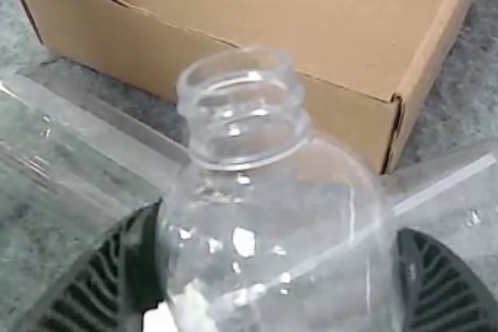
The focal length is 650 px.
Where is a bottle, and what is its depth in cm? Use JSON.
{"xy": [277, 229], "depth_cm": 12.3}
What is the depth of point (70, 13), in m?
0.255
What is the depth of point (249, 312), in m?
0.121
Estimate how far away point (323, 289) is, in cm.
12.1
